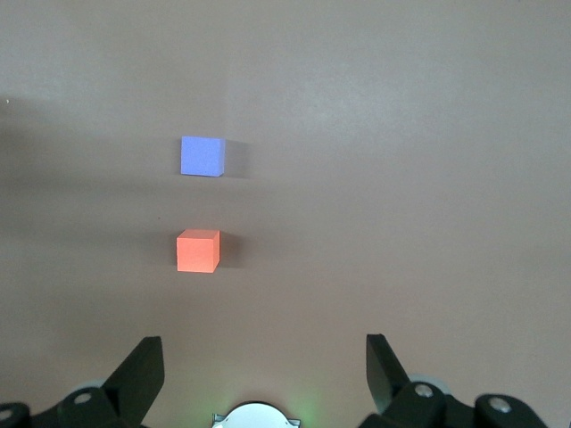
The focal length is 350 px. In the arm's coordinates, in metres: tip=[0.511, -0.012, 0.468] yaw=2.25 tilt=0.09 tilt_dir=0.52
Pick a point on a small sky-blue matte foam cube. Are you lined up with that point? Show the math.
Small sky-blue matte foam cube: pixel (201, 152)
Where the gripper would land: (282, 195)
Offset right in the image ≈ -0.126 m
Offset up in the image ≈ 0.079 m
Image right, in the arm's axes = (cos(yaw), sin(yaw)) = (cos(2.25), sin(2.25)) = (-0.628, 0.778)
Image up, in the arm's axes = (-sin(yaw), cos(yaw)) = (-0.778, -0.628)
Move = offset right × image right + offset up × image up = -0.126 × (-0.628, 0.778) + 0.079 × (-0.778, -0.628) = (0.018, -0.148) m
Goal = tip + move = (0.511, -0.012) + (0.018, -0.148) = (0.529, -0.160) m
Distance to move = √(0.018² + (-0.148)²) = 0.149 m
Lined up (within 0.02 m)? 0.149 ≥ 0.02, so no
